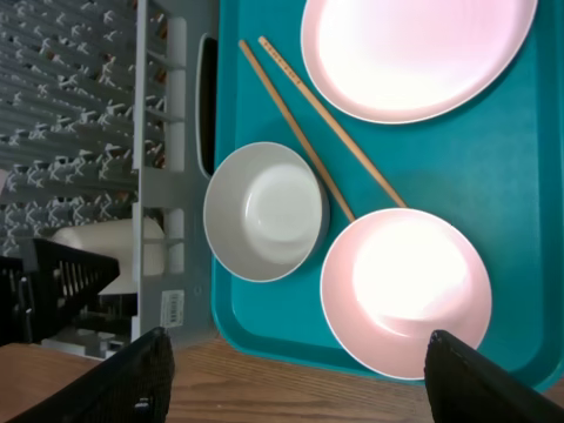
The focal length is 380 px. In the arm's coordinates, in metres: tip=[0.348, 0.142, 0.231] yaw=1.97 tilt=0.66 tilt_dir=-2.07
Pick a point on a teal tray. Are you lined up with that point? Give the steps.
Teal tray: pixel (474, 163)
Spot straight below the gripper: (425, 273)
Error right in the image: about 0.037 m
Error up in the image: about 0.086 m
Image right, in the arm's axes = (cos(yaw), sin(yaw)) = (cos(1.97), sin(1.97)) = (-0.389, 0.921)
Image up, in the arm's axes = (-sin(yaw), cos(yaw)) = (-0.921, -0.389)
Move = error right * image right + error up * image up = 0.037 * (-0.389, 0.921) + 0.086 * (-0.921, -0.389) = (-0.094, 0.001) m
Target = tip + move = (0.348, 0.142) + (-0.094, 0.001) = (0.254, 0.143) m
Distance to move = sqrt((-0.094)^2 + 0.001^2) = 0.094 m
Lined up (within 0.02 m)? 0.094 >= 0.02, so no
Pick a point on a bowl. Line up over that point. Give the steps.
Bowl: pixel (266, 200)
Spot straight below the gripper: (425, 273)
Error right in the image: about -0.148 m
Error up in the image: about 0.065 m
Image right, in the arm's axes = (cos(yaw), sin(yaw)) = (cos(1.97), sin(1.97)) = (-0.389, 0.921)
Image up, in the arm's axes = (-sin(yaw), cos(yaw)) = (-0.921, -0.389)
Move = error right * image right + error up * image up = -0.148 * (-0.389, 0.921) + 0.065 * (-0.921, -0.389) = (-0.002, -0.162) m
Target = tip + move = (0.348, 0.142) + (-0.002, -0.162) = (0.346, -0.020) m
Distance to move = sqrt((-0.002)^2 + (-0.162)^2) = 0.162 m
Lined up to begin with (within 0.02 m)? 0.162 >= 0.02, so no
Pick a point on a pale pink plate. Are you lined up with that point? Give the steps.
Pale pink plate: pixel (403, 56)
Spot straight below the gripper: (425, 273)
Error right in the image: about -0.014 m
Error up in the image: about 0.181 m
Image right, in the arm's axes = (cos(yaw), sin(yaw)) = (cos(1.97), sin(1.97)) = (-0.389, 0.921)
Image up, in the arm's axes = (-sin(yaw), cos(yaw)) = (-0.921, -0.389)
Move = error right * image right + error up * image up = -0.014 * (-0.389, 0.921) + 0.181 * (-0.921, -0.389) = (-0.161, -0.083) m
Target = tip + move = (0.348, 0.142) + (-0.161, -0.083) = (0.187, 0.059) m
Distance to move = sqrt((-0.161)^2 + (-0.083)^2) = 0.181 m
Lined up (within 0.02 m)? 0.181 >= 0.02, so no
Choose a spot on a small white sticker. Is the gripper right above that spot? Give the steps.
Small white sticker: pixel (172, 307)
Spot straight below the gripper: (425, 273)
Error right in the image: about -0.210 m
Error up in the image: about -0.034 m
Image right, in the arm's axes = (cos(yaw), sin(yaw)) = (cos(1.97), sin(1.97)) = (-0.389, 0.921)
Image up, in the arm's axes = (-sin(yaw), cos(yaw)) = (-0.921, -0.389)
Move = error right * image right + error up * image up = -0.210 * (-0.389, 0.921) + (-0.034) * (-0.921, -0.389) = (0.113, -0.180) m
Target = tip + move = (0.348, 0.142) + (0.113, -0.180) = (0.461, -0.038) m
Distance to move = sqrt(0.113^2 + (-0.180)^2) = 0.213 m
Lined up (within 0.02 m)? 0.213 >= 0.02, so no
